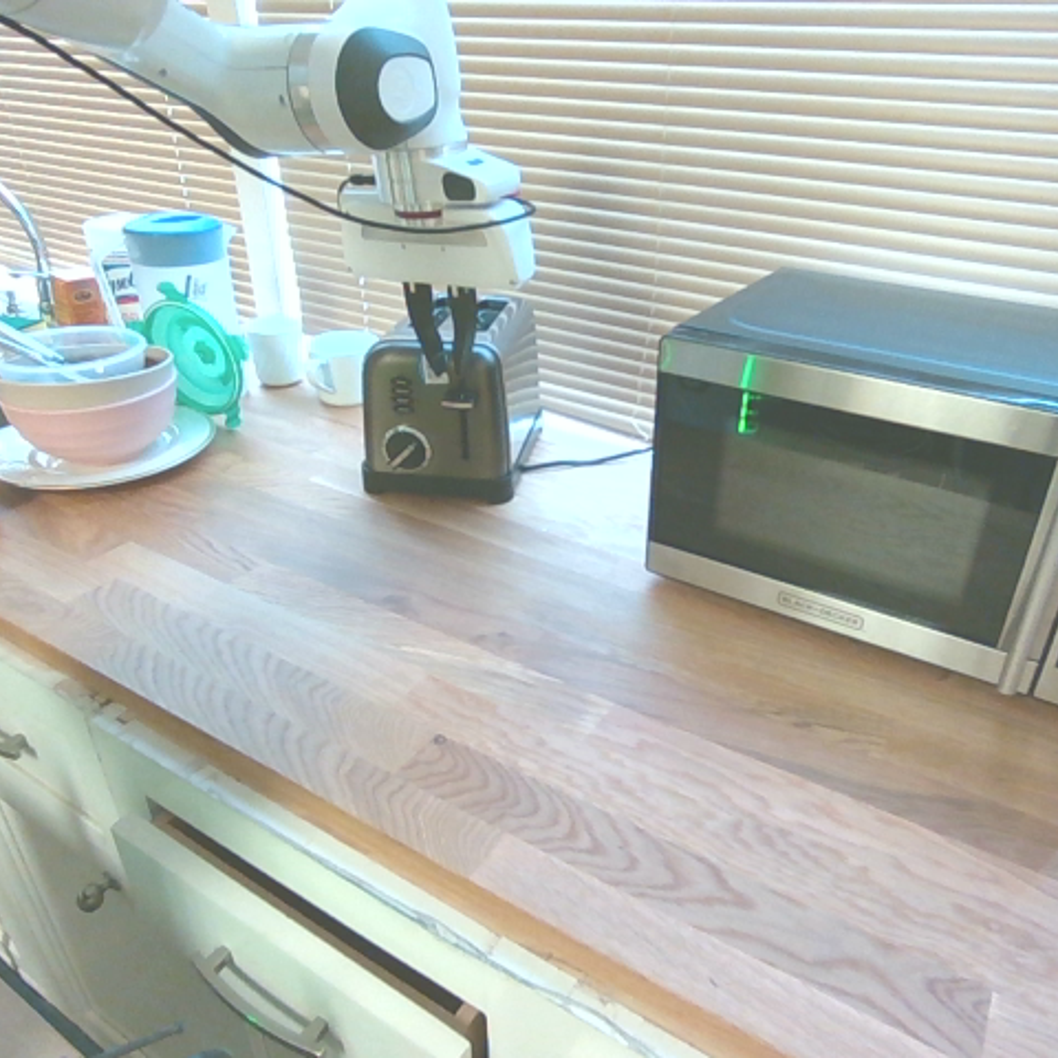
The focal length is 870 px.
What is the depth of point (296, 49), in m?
0.641
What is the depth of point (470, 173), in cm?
73.8
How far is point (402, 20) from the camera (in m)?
0.673
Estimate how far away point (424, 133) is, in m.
0.732
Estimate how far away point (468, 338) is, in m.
0.849
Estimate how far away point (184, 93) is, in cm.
64.9
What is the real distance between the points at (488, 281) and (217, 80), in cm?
26.2
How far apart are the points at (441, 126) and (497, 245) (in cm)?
10.5
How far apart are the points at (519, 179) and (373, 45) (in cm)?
17.3
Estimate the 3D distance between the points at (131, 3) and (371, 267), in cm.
38.2
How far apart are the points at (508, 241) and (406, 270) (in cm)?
12.4
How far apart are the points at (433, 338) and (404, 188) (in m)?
0.156
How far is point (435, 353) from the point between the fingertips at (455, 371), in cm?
2.7
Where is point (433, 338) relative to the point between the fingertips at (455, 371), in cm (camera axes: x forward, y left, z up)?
-1.9, 2.0, 3.0
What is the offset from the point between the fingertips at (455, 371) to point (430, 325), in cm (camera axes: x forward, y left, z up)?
-2.6, 2.1, 4.1
